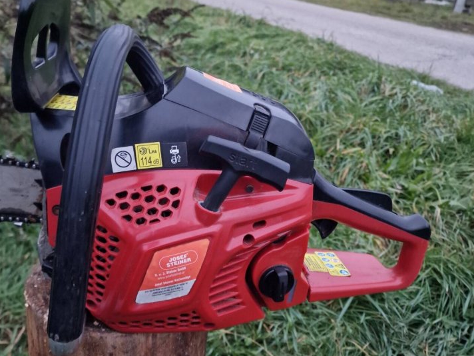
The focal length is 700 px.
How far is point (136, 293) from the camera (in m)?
0.761
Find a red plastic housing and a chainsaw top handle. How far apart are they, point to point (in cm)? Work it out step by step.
Red plastic housing: pixel (216, 250), depth ~ 77.2 cm
Chainsaw top handle: pixel (90, 177), depth ~ 66.8 cm
Offset in the image plane ~ 14.5 cm
Depth offset = 77.2 - 66.8 = 10.4 cm
Total distance = sqrt(offset in the image plane**2 + depth offset**2) = sqrt(14.5**2 + 10.4**2) = 17.8 cm
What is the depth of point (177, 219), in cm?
75.4
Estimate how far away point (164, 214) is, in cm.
75.7
